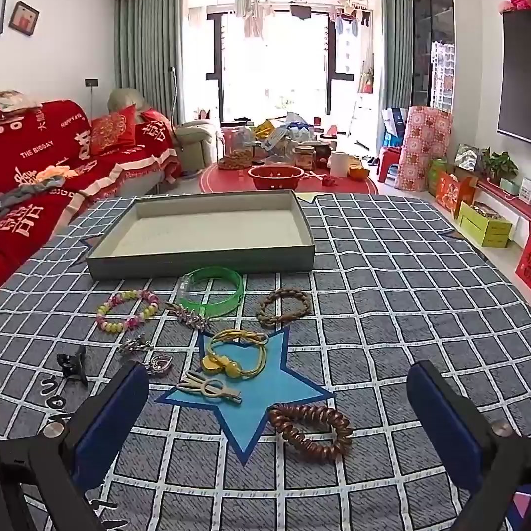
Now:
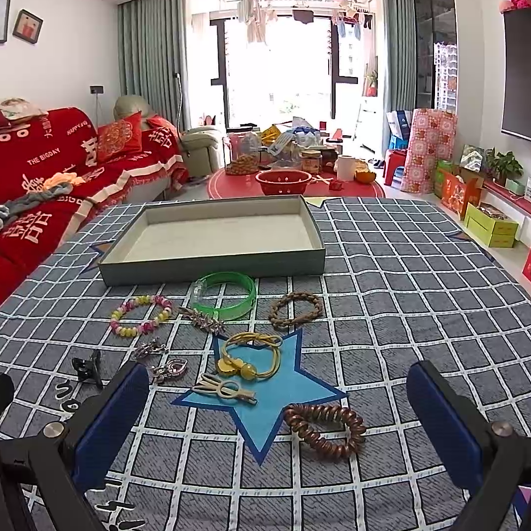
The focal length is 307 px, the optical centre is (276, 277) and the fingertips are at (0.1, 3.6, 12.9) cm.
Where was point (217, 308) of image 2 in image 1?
[203, 304]
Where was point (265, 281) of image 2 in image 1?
[253, 277]
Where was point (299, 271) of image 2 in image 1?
[288, 267]
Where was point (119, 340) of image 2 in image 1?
[104, 335]
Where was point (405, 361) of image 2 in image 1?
[394, 361]
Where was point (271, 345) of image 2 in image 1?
[257, 343]
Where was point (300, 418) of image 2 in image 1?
[285, 418]
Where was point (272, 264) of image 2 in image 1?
[260, 260]
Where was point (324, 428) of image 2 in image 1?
[309, 429]
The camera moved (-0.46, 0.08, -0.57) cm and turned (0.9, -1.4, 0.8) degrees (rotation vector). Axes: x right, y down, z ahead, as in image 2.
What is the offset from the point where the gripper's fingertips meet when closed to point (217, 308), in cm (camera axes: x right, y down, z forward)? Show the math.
Match in image 1: (203, 304)
Lens distortion: small
Corrected for the turn = (203, 304) rotated by (-0.9, 1.4, -0.8) degrees = (211, 310)
Parallax in x = 211 − 217 = -6 px, too small to triangulate
Depth ≈ 30.5 cm
Right of the camera ≈ -6.0 cm
Down from the camera ≈ 3.2 cm
Offset = (right, down, depth) − fingertips = (-6.0, 3.2, 30.5) − (0.1, 3.6, 12.9) = (-6.1, -0.4, 17.6) cm
Between the fingers? no
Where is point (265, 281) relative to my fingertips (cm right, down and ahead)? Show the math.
Match in image 1: (253, 277)
Lens distortion: small
Corrected for the turn = (253, 277) rotated by (-0.9, 1.4, -0.8) degrees = (261, 282)
Parallax in x = 261 − 265 = -4 px, too small to triangulate
Depth ≈ 36.7 cm
Right of the camera = (x − centre x) × depth ÷ focal length = (265 − 276) × 36.7 ÷ 307 = -1.3 cm
Down from the camera = (y − centre y) × depth ÷ focal length = (281 − 277) × 36.7 ÷ 307 = 0.5 cm
Offset = (right, down, depth) − fingertips = (-1.3, 0.5, 36.7) − (0.1, 3.6, 12.9) = (-1.4, -3.1, 23.8) cm
Between the fingers? no
